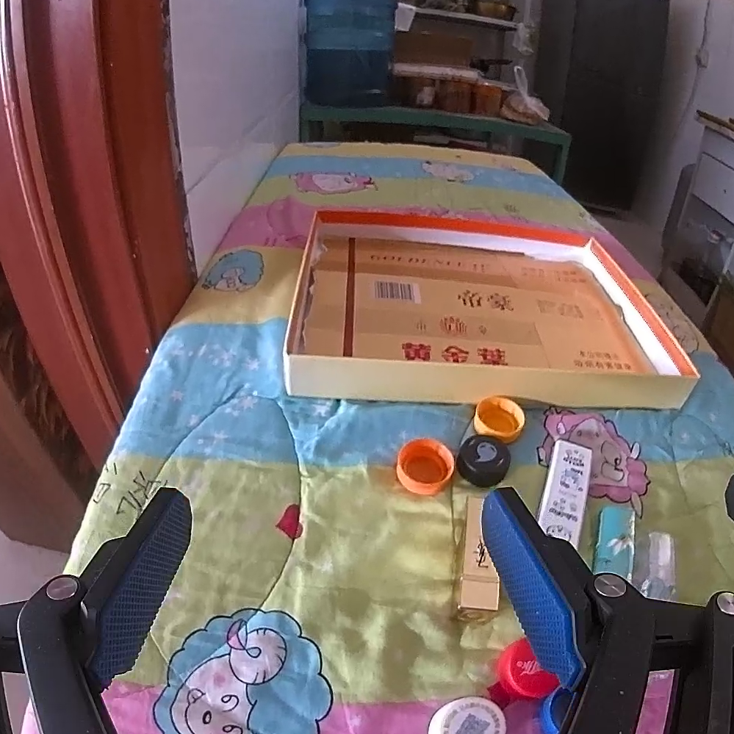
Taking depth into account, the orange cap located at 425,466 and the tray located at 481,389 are 63 millimetres apart.
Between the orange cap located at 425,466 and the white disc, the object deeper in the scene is the orange cap.
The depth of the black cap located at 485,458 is 234 millimetres.
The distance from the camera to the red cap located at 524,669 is 148 millimetres.
